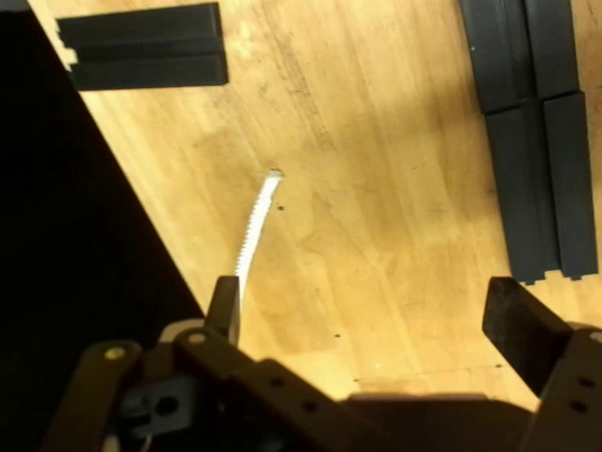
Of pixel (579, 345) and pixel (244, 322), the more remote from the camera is pixel (244, 322).
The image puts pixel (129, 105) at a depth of 44.4 centimeters.
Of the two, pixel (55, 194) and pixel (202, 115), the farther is pixel (55, 194).
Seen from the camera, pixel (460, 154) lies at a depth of 39.2 centimeters.
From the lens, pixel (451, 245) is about 43.2 centimeters away.
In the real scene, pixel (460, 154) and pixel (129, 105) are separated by 31.1 centimeters, point to point.
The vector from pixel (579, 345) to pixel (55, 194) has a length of 53.4 centimeters.
